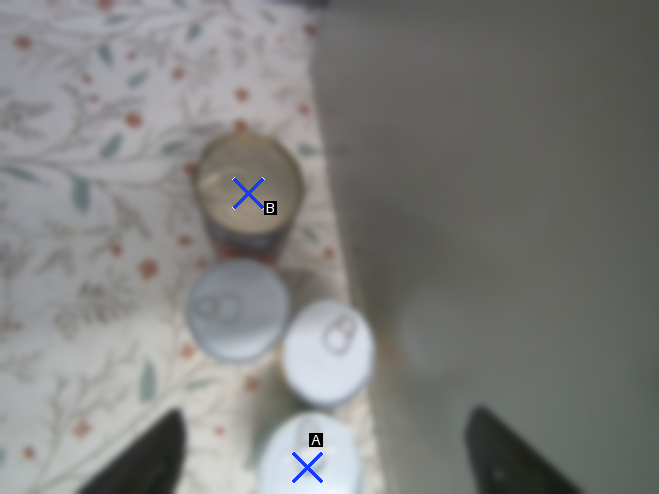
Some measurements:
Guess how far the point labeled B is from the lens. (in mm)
Estimated at 197 mm.

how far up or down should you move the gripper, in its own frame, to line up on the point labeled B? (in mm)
37 mm up relative to the gripper axis.

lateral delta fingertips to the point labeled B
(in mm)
Roughly 50 mm to the left.

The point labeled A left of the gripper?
yep

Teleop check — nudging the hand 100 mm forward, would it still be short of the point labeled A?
nope

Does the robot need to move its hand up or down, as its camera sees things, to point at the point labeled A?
In the picture, down.

